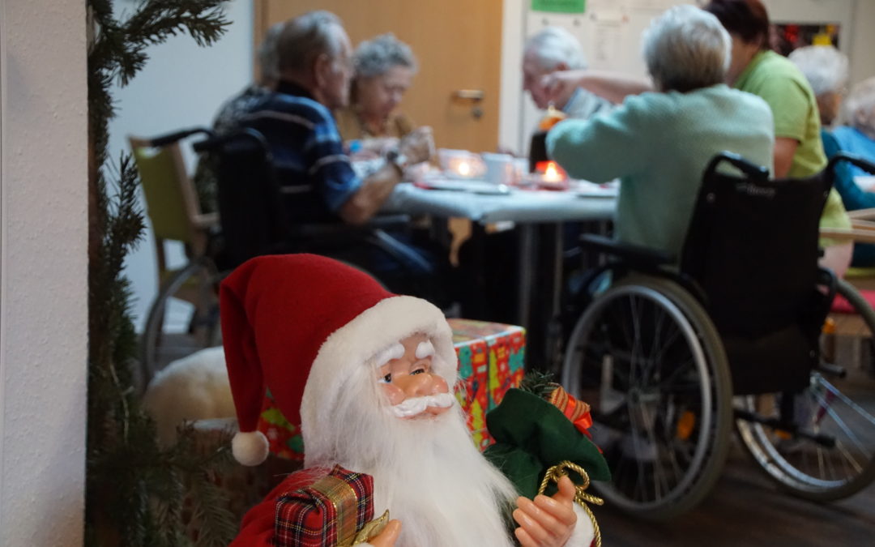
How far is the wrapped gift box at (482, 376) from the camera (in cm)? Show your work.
Edges: (483, 321), (483, 449)
True span ≈ 20.5 cm
Span in the image = 449 - 321 = 128 px
Focal length ≈ 920 px
Depth = focal length × true span / span in the image = 920 × 20.5 / 128 = 147.3 cm
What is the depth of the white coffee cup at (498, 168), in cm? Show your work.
Edges: (482, 159), (515, 159)
True span ≈ 9.7 cm
Span in the image = 515 - 482 = 33 px
Depth = focal length × true span / span in the image = 920 × 9.7 / 33 = 270.4 cm
